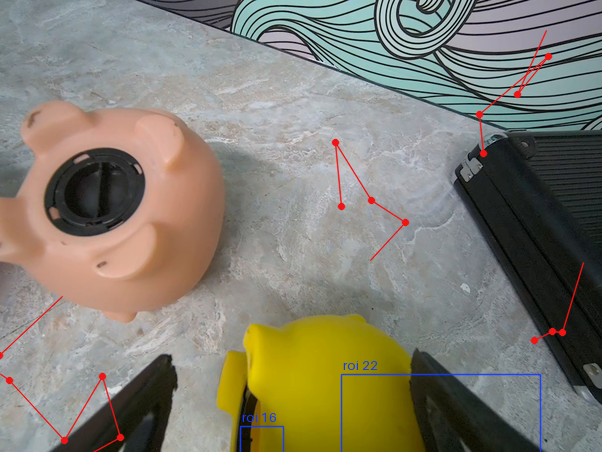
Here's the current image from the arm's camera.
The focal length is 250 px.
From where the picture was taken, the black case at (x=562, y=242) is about 19.3 centimeters away.
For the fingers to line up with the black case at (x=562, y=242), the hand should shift 20.9 centimeters to the right.
